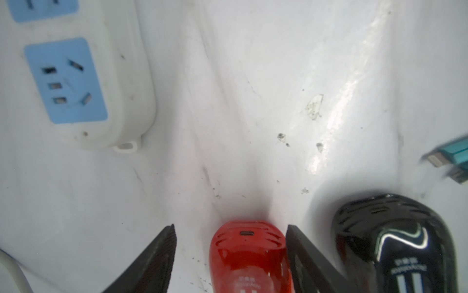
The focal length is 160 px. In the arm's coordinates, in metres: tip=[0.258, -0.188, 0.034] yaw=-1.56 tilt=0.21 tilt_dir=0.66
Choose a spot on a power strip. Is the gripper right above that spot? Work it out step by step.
Power strip: pixel (80, 38)
Going straight down, the gripper lands at: (236, 206)
Offset right in the image ≈ -0.065 m
Offset up in the image ≈ 0.096 m
Image right, in the arm's axes = (cos(yaw), sin(yaw)) = (cos(-1.56), sin(-1.56)) = (0.011, -1.000)
Image up, in the arm's axes = (-sin(yaw), cos(yaw)) = (1.000, 0.011)
Move = offset right · image right + offset up · image up = -0.065 · (0.011, -1.000) + 0.096 · (1.000, 0.011) = (0.095, 0.066) m
Goal = tip + move = (0.258, -0.188) + (0.095, 0.066) = (0.353, -0.122) m
Distance to move = √(0.095² + 0.066²) = 0.116 m
Lined up (within 0.02 m)? 0.116 ≥ 0.02, so no
